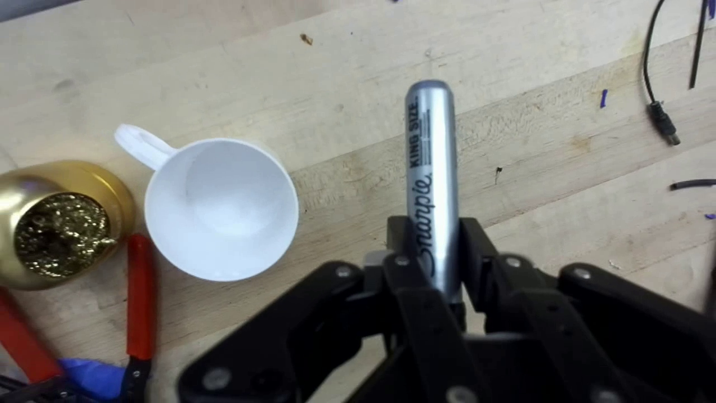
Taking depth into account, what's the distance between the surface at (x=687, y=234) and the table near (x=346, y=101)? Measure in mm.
About 326 millimeters.

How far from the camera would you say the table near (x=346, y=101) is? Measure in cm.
About 28.2 centimeters.

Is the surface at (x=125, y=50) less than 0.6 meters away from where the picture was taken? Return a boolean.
True

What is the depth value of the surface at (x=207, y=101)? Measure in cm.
About 26.6 centimeters.

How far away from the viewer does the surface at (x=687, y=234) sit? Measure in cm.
About 36.5 centimeters.

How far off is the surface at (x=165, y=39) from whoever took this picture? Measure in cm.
About 25.4 centimeters.

